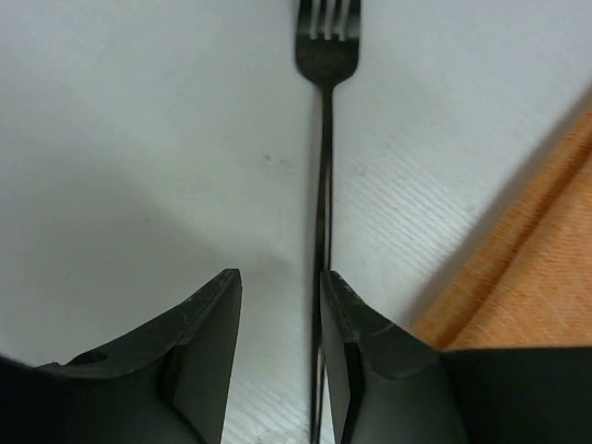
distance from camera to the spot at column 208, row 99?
Roughly 173 millimeters from the viewpoint.

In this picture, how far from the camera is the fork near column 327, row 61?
I'd say 173 millimeters.

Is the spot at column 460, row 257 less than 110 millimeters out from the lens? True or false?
False.

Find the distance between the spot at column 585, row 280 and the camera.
The depth is 169 millimeters.

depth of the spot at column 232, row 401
Depth: 177 millimeters.

